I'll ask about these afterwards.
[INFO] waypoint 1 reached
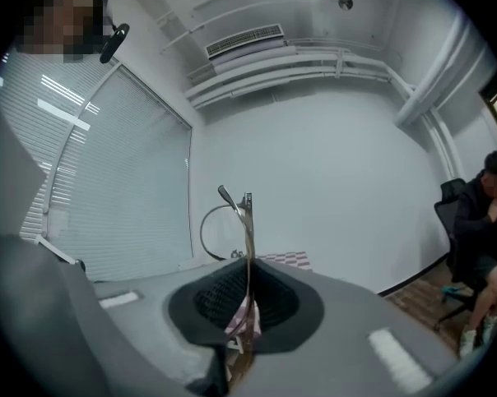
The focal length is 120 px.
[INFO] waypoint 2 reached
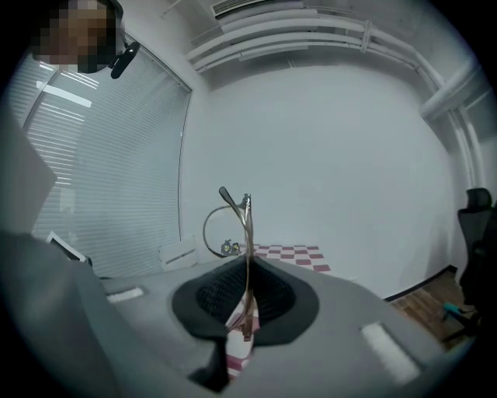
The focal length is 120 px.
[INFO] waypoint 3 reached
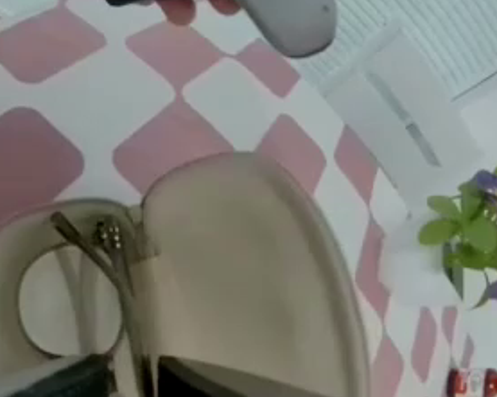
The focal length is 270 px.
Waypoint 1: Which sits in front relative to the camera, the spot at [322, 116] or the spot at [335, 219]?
the spot at [335, 219]
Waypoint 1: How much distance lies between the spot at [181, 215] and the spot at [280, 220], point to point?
Straight line: 94.0 cm.
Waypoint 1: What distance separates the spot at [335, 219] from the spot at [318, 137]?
approx 88.8 cm
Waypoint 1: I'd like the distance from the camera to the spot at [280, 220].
Depth: 116.5 cm.
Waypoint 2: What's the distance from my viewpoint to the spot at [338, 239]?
Maybe 72.1 cm.
